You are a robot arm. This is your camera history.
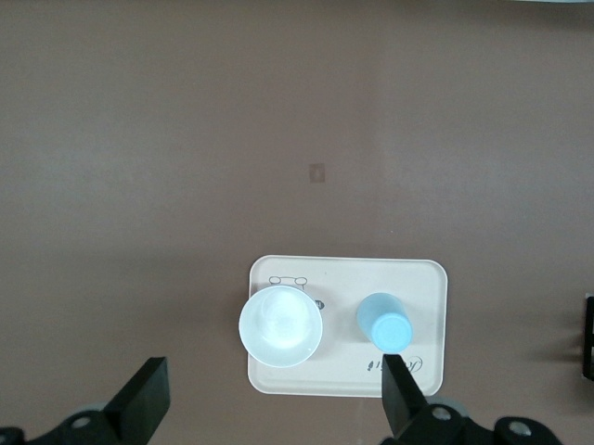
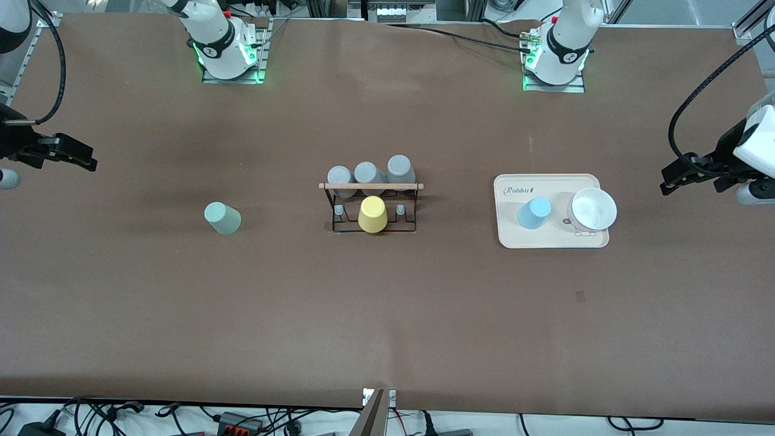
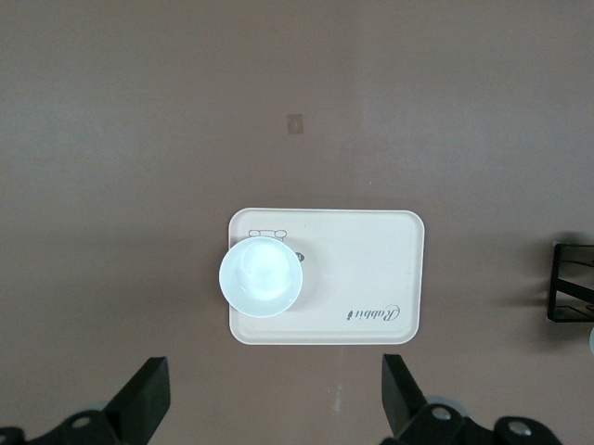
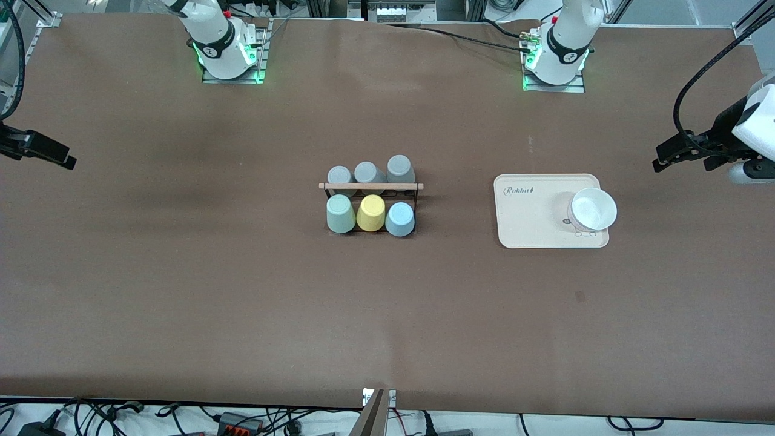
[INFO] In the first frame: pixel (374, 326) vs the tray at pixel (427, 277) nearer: Pixel (374, 326).
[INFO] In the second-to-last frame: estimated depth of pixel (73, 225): 55.2 centimeters.
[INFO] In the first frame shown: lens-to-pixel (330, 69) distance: 55.2 centimeters.
